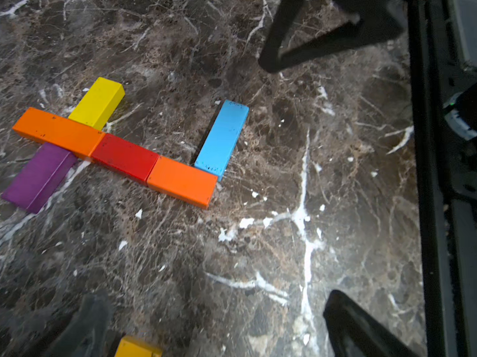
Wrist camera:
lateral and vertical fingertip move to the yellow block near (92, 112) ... 13 centimetres to the left, 4 centimetres up
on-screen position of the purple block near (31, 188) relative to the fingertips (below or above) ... above
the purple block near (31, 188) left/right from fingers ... 16 centimetres to the left
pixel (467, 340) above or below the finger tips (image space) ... below
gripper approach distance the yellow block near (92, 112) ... 17 centimetres
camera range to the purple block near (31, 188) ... 20 centimetres
